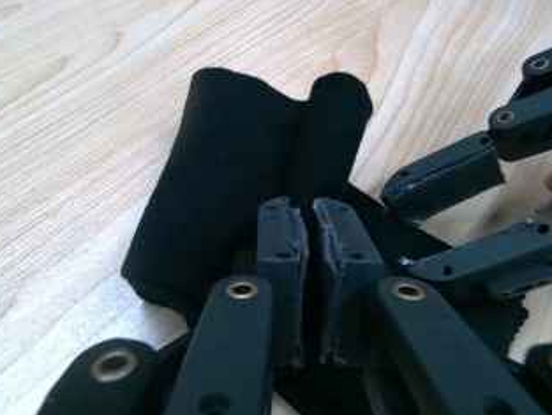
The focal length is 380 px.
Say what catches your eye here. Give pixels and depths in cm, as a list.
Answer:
- roll (226, 163): 11.1 cm

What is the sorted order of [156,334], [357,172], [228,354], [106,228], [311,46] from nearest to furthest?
1. [228,354]
2. [156,334]
3. [106,228]
4. [357,172]
5. [311,46]

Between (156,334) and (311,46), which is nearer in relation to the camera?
(156,334)

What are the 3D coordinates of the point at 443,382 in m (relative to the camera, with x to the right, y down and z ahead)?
(0.022, 0.023, 0.050)

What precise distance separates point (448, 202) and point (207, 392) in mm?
123

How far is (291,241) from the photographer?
0.082 meters

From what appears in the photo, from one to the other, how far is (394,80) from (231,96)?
12.1 centimetres

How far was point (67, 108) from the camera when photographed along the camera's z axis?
170 millimetres

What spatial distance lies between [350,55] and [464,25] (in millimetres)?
91

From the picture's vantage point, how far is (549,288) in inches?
5.67

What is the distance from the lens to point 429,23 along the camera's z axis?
0.802ft

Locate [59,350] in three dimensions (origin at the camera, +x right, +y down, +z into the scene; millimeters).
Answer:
(-66, 43, 113)

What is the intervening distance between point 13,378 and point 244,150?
9.4 cm

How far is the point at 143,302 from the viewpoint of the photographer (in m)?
0.124

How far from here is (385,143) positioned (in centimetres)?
17.9

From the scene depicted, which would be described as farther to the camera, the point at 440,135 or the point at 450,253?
the point at 440,135

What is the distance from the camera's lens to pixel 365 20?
240 mm

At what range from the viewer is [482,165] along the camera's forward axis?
0.131 metres
